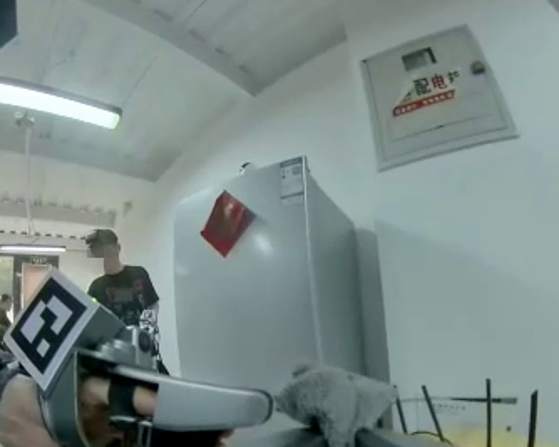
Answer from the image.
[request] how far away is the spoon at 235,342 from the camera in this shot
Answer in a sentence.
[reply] I'd need a view that shows the spoon, and this one doesn't.
[request] The grey cloth at 335,395 — depth? Answer in a sentence.
[reply] Relative to the camera, the grey cloth at 335,395 sits at a depth of 82 millimeters.
